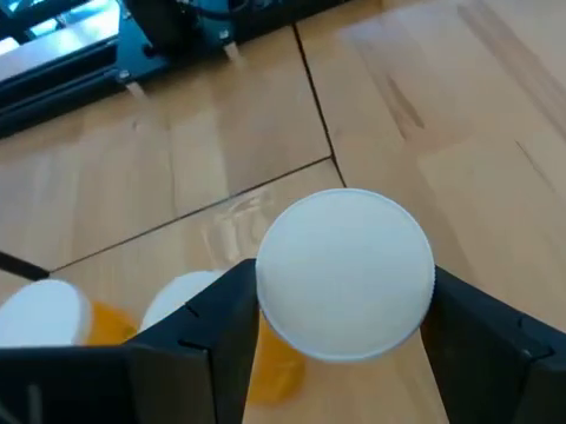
Pixel [76, 245]: less than 7.8 inches from camera?
=> No.
In terms of distance from the camera, does pixel [460, 40] exceed pixel [448, 139]?
=> Yes.
What's the camera depth reading for pixel [322, 86]?
=> Around 13.2 inches.
From where the camera stands, is pixel [247, 118] or pixel [360, 218] closer?
=> Pixel [360, 218].
What is the distance between the camera and pixel [374, 57]?
=> Around 13.2 inches.
